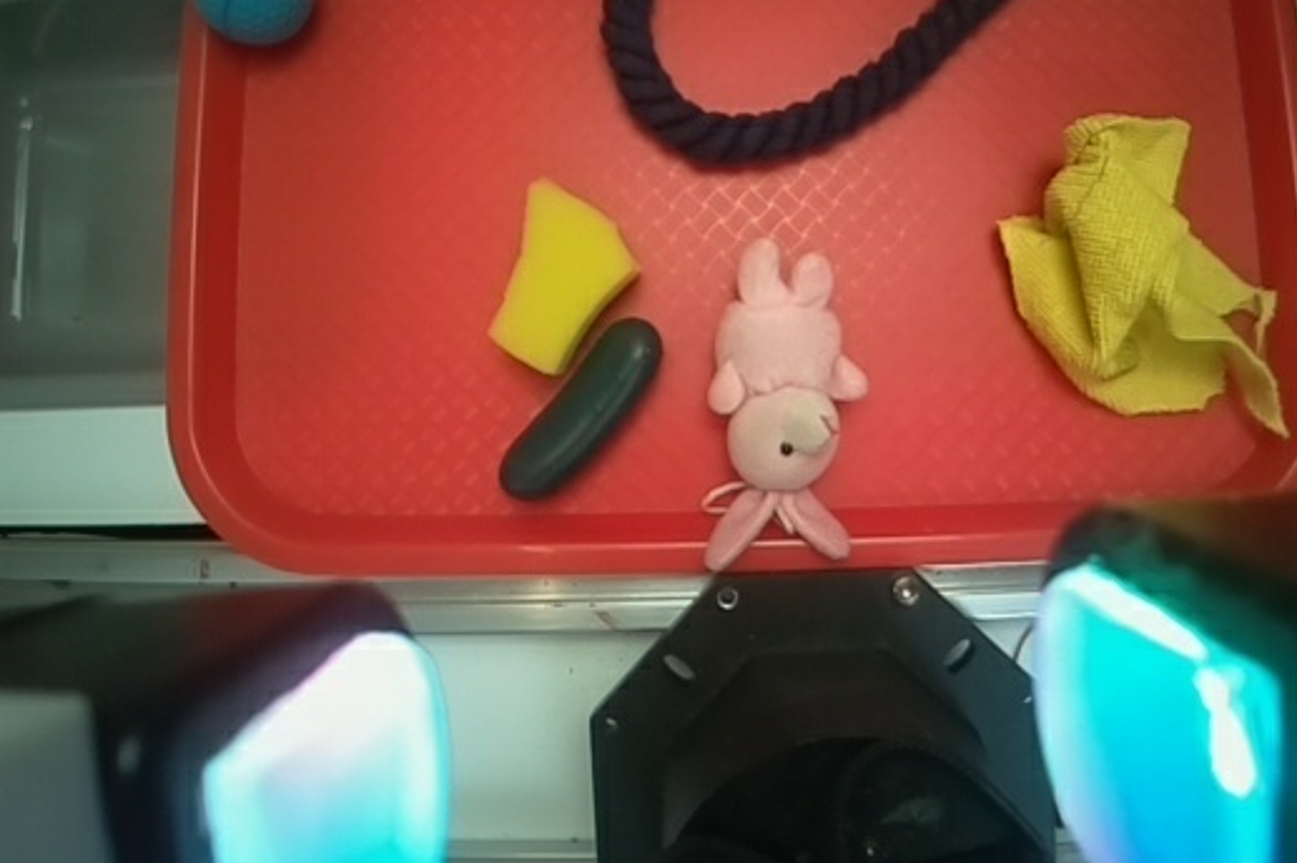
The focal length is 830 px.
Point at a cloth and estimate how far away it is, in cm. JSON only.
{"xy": [1122, 292], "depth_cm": 28.2}
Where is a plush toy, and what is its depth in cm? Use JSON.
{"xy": [781, 377], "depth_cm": 28.2}
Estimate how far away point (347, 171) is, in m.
0.311
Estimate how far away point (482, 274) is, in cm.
30.9
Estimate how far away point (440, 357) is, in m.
0.306
